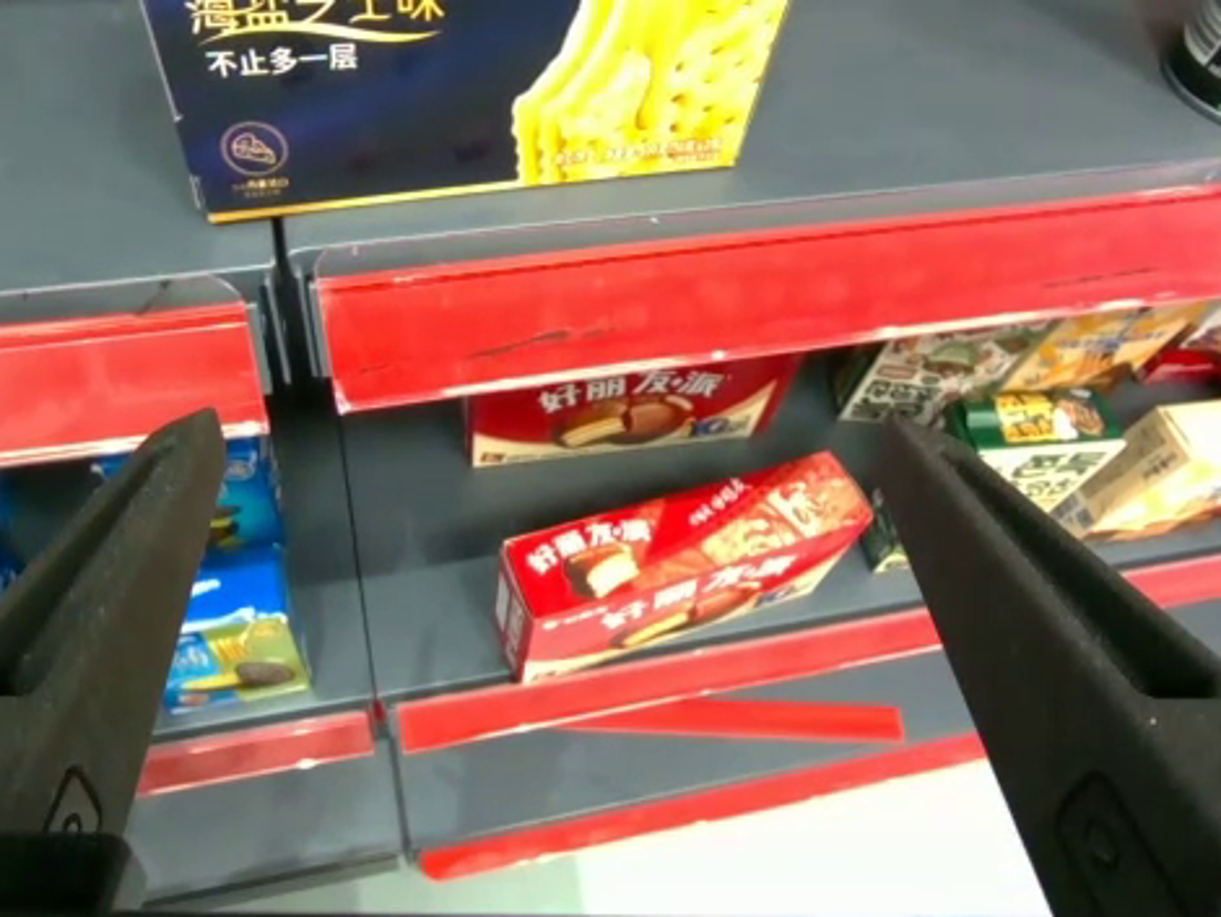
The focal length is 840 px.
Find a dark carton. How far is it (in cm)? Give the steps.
Location: (448, 92)
Edges: (172, 111), (752, 111)
Size in pixels = 752 - 172 = 580 px
Actual size ≈ 15.8 cm
Distance from the camera = focal length * actual size / size in pixels = 840 * 15.8 / 580 = 22.9 cm
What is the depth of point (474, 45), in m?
0.209
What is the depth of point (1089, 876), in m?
0.076
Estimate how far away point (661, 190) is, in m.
0.251
